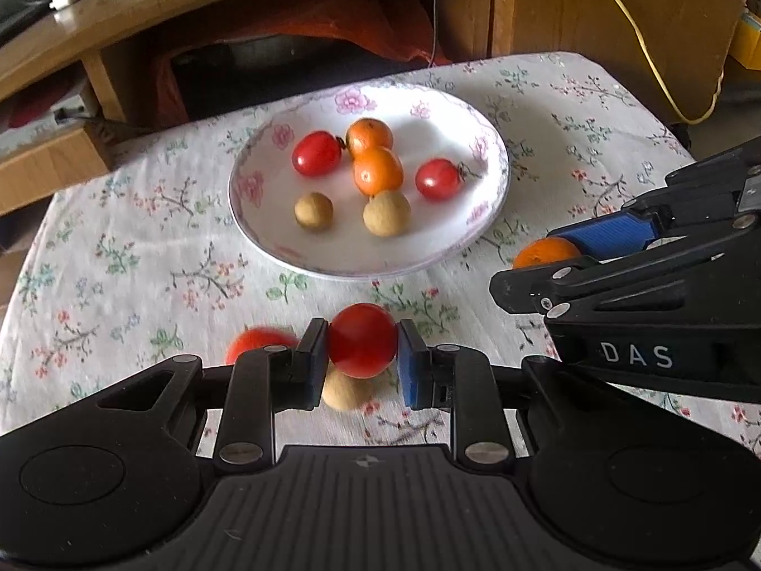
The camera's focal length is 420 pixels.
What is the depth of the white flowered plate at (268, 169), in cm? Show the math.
True size ≈ 17.9 cm
Edge pixels: (230, 202), (512, 158)
Size in pixels = √((512 − 230)² + (202 − 158)²) = 285 px
Depth = focal length × true size ÷ size in pixels = 420 × 17.9 ÷ 285 = 26.4 cm
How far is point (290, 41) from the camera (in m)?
0.422
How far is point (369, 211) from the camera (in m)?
0.243
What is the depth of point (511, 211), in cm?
26.7
